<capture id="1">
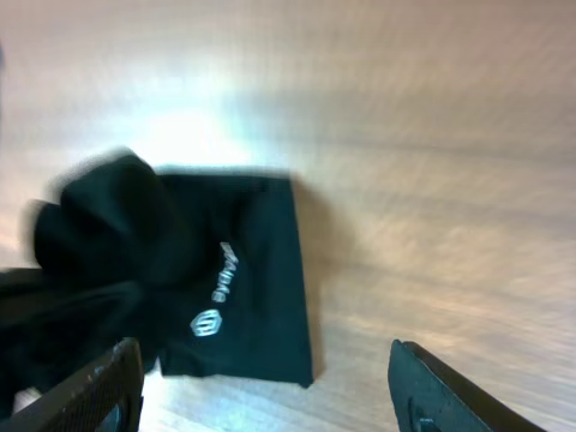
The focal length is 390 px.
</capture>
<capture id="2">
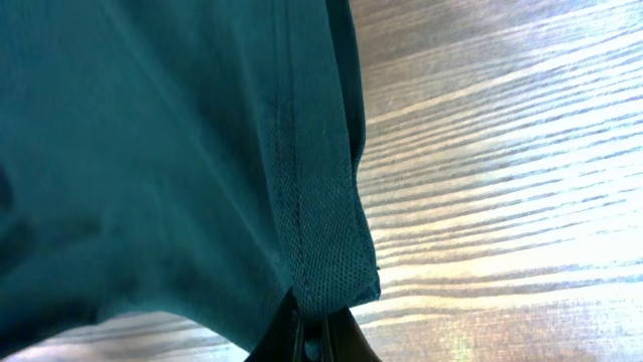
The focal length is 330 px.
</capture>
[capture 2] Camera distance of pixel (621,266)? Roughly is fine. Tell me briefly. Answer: Somewhere near 191 mm.
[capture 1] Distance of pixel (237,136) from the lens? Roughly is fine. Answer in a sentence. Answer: Its depth is about 373 mm.
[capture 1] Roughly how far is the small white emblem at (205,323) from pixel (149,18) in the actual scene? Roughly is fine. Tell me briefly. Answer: 329 mm or so.
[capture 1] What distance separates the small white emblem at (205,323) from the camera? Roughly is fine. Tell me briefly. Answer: Roughly 341 mm.
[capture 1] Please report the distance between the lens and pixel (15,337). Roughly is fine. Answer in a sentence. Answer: It's 194 mm away.
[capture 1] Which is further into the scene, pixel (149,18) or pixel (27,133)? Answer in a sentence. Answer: The farther one is pixel (27,133).
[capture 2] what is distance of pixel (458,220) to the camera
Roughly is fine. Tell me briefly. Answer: Roughly 202 mm.
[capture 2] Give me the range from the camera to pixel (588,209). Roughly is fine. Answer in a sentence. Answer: Pixel (588,209) sits about 184 mm away.
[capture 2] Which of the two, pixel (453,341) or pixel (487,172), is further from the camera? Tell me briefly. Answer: pixel (453,341)
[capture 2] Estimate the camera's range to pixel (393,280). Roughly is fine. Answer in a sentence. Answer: I'd say 227 mm.
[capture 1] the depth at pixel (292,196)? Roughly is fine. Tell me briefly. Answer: 341 mm or so.
